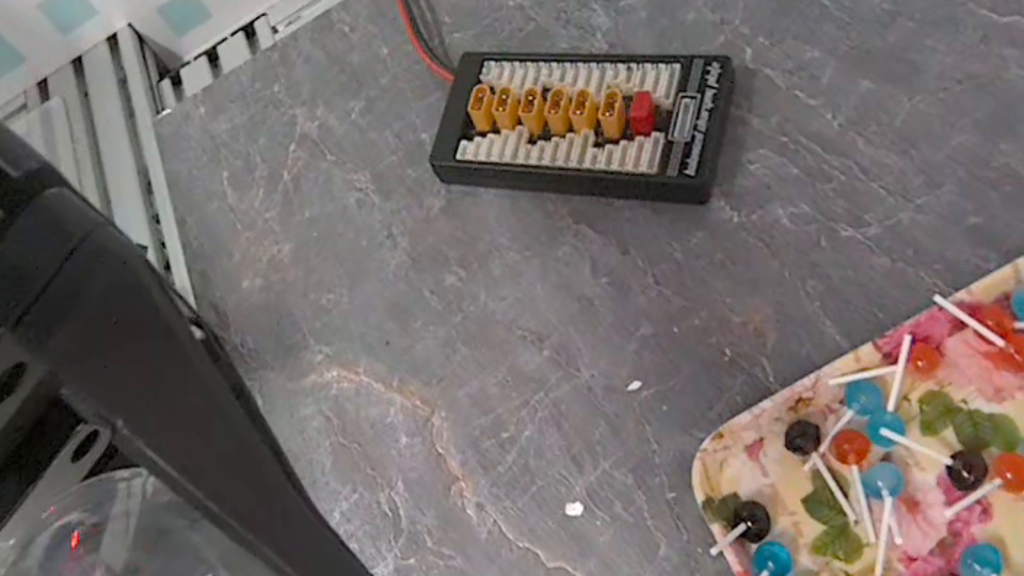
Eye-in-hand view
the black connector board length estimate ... 14.2cm
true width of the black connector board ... 7.2cm
